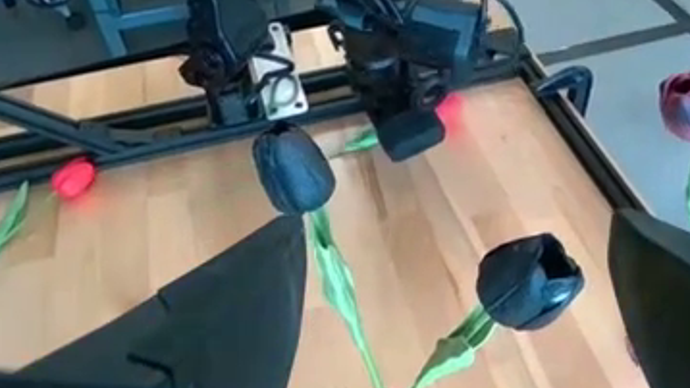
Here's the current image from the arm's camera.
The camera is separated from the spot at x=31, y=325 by 63 cm.
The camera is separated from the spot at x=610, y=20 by 219 cm.
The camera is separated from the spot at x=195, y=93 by 81 cm.
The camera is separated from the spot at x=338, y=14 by 56 cm.
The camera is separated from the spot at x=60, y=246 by 69 cm.
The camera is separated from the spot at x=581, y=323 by 57 cm.
